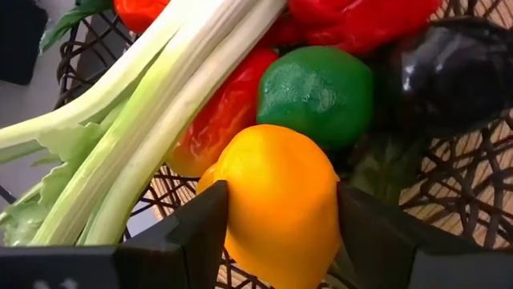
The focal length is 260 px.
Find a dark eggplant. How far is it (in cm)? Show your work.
Position in the image: (444, 83)
Edge pixels: (443, 19), (443, 137)
Size in pixels = 137 - 19 = 118 px
Physical size ≈ 5.9 cm
Depth = focal length * physical size / size in pixels = 260 * 5.9 / 118 = 13.0 cm
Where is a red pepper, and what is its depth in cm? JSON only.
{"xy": [227, 116], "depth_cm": 16.2}
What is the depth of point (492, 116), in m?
0.124
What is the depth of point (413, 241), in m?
0.060
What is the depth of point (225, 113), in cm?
16.2
